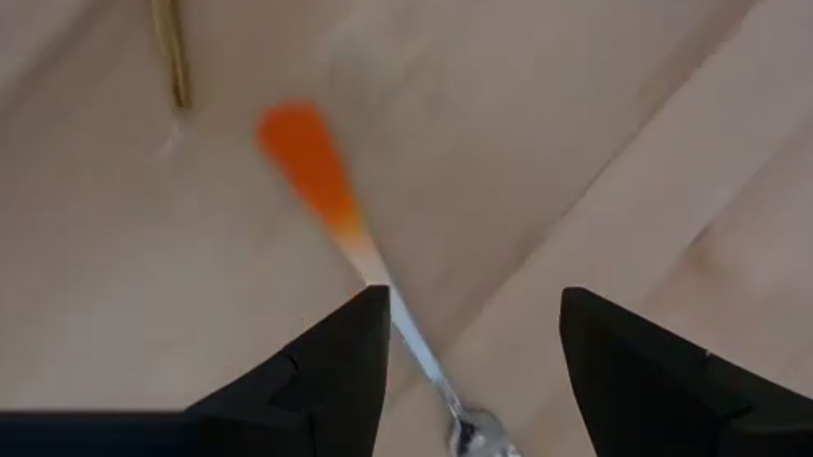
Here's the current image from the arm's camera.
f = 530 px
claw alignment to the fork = Left by 0.05 metres, up by 0.03 metres.
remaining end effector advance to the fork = 0.05 metres.
